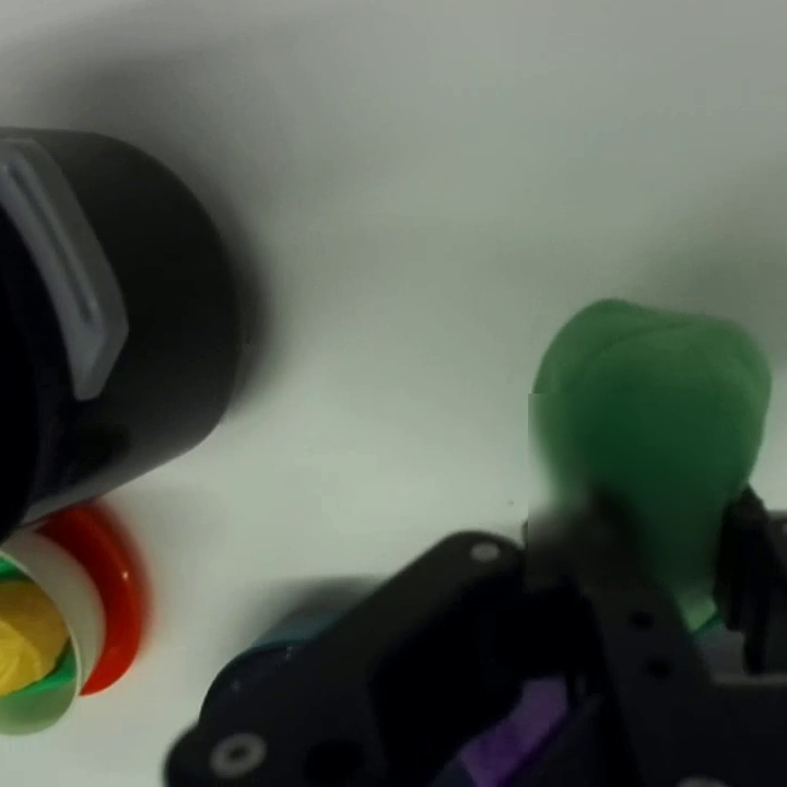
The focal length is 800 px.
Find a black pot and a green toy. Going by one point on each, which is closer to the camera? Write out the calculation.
Black pot: at (22, 331), depth ≈ 17.4 cm
Green toy: at (654, 380), depth ≈ 15.1 cm
Comparison: 15.1 < 17.4
Closer to the camera: green toy
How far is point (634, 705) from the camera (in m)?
0.08
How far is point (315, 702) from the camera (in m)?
0.09
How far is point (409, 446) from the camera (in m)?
0.27
